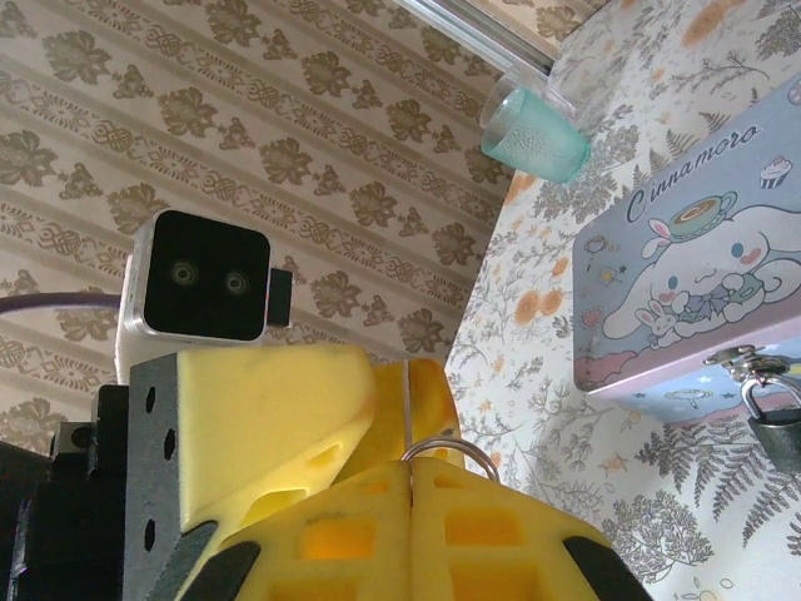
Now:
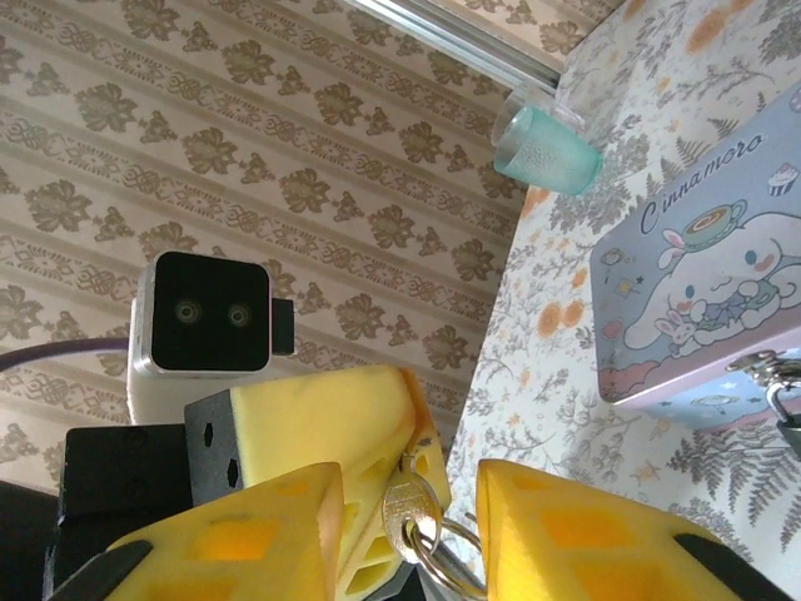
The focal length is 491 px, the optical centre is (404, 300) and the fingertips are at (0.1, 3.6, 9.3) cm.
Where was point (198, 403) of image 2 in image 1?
[143, 365]
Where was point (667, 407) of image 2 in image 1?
[641, 399]
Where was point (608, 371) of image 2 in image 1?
[585, 359]
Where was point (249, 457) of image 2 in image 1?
[188, 430]
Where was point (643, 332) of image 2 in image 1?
[623, 322]
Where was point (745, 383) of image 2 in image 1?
[721, 378]
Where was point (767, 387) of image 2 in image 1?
[743, 383]
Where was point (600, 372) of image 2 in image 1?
[576, 361]
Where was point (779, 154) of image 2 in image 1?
[773, 146]
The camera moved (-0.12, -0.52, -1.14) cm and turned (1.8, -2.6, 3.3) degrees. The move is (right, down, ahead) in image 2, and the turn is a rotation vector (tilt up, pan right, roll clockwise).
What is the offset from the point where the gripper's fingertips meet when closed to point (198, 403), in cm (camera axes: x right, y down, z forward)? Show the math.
Same point in image 1: (143, 365)
Lens distortion: small
Corrected for the turn = (143, 365) rotated by (-1.8, 2.6, -3.3) degrees = (174, 393)
Parallax in x = 174 - 198 = -24 px
Pixels from centre = 174 - 404 = -230 px
Depth = (focal length · move right - pixels from centre · move ahead) / parallax = (491 · (-0.12) - (-230) · (-1.14)) / (-24) = (-58.92 - 262.2) / (-24) = -321.12 / (-24) = 13.4 cm
Right of the camera = (x - centre x) · depth / focal length = (198 - 404) · 13.4 / 491 = -5.6 cm
Down from the camera = (y - centre y) · depth / focal length = (403 - 300) · 13.4 / 491 = 2.8 cm
Offset = (right, down, depth) - fingertips = (-5.6, 2.8, 13.4) - (0.1, 3.6, 9.3) = (-5.7, -0.8, 4.1) cm
If I closed now, would that point be between the fingertips? no
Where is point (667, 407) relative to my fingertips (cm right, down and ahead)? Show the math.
Same point in image 1: (641, 399)
Lens distortion: small, but there's too little parallax to triangulate reliably
Depth ≈ 28.1 cm
Right of the camera ≈ 15.3 cm
Down from the camera ≈ 6.2 cm
Offset = (right, down, depth) - fingertips = (15.3, 6.2, 28.1) - (0.1, 3.6, 9.3) = (15.2, 2.6, 18.8) cm
If I closed now, would that point be between the fingertips? no
